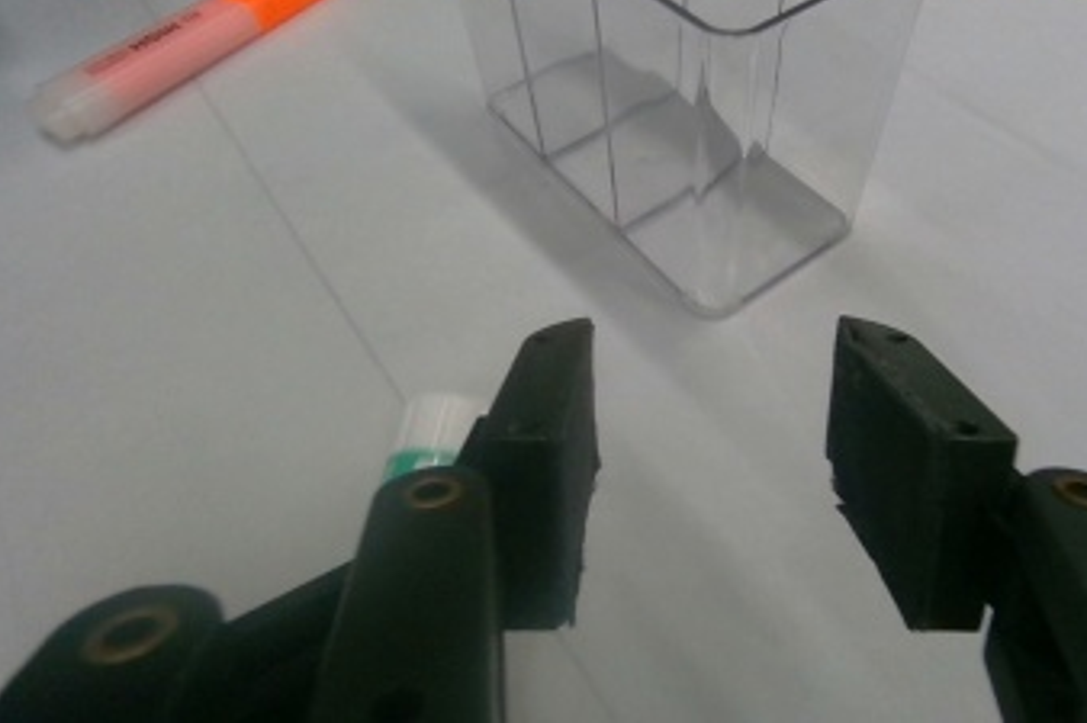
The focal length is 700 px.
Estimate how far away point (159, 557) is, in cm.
16.0
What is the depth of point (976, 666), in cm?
14.2
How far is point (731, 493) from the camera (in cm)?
16.5
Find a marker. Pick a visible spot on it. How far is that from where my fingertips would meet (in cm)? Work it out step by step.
Where the fingertips would meet: at (707, 377), depth ≈ 11.2 cm
Marker: at (114, 85), depth ≈ 24.4 cm
Ahead = object depth − fingertip depth = 24.4 − 11.2 = 13.2 cm
Right of the fingertips ≈ -19.8 cm
Down from the fingertips ≈ -9.5 cm
Distance = √(ahead² + right² + down²) = √(13.2² + (-19.8)² + (-9.5)²) = 25.6 cm
